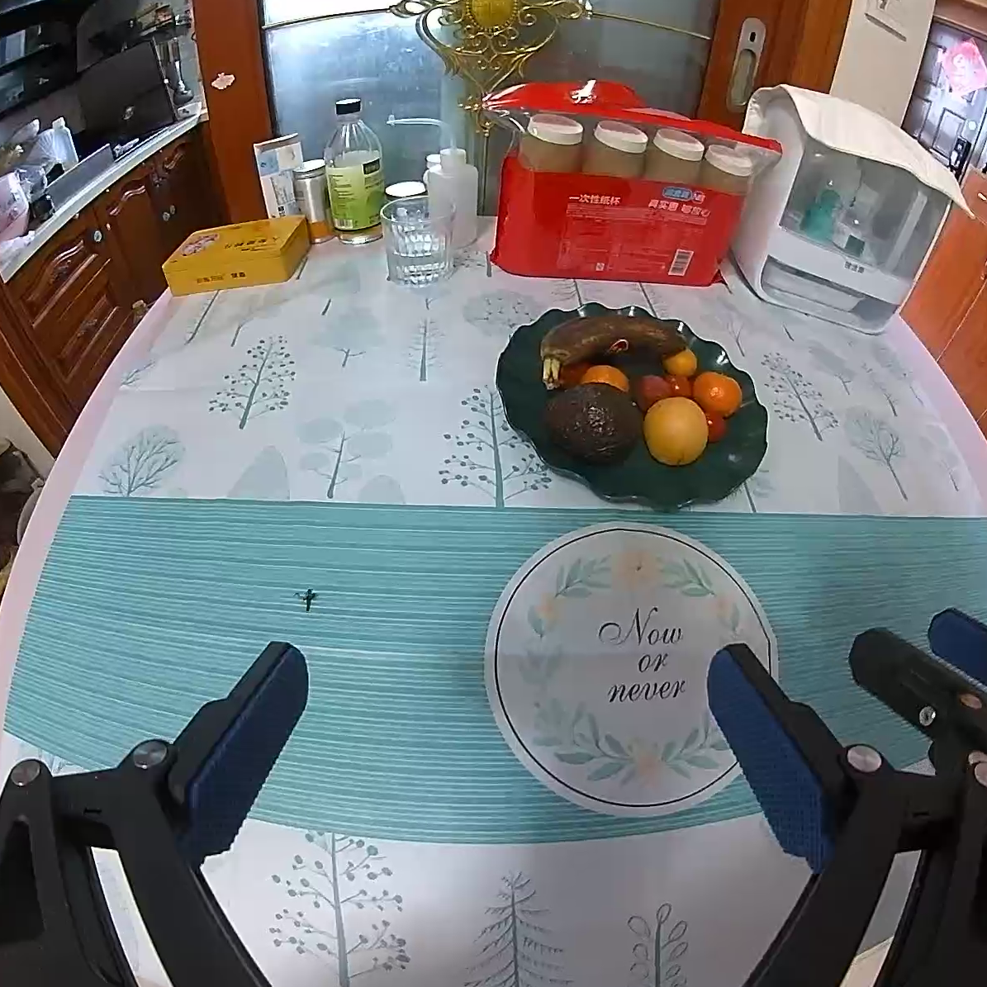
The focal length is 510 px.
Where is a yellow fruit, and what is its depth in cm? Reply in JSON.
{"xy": [676, 424], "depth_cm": 36.4}
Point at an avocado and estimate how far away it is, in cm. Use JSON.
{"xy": [594, 424], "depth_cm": 35.2}
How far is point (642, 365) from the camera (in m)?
0.444
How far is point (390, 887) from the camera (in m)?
0.226
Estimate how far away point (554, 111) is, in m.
0.380
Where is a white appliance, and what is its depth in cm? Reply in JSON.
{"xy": [842, 222], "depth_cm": 45.2}
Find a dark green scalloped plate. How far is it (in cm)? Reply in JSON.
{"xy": [727, 465], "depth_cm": 38.9}
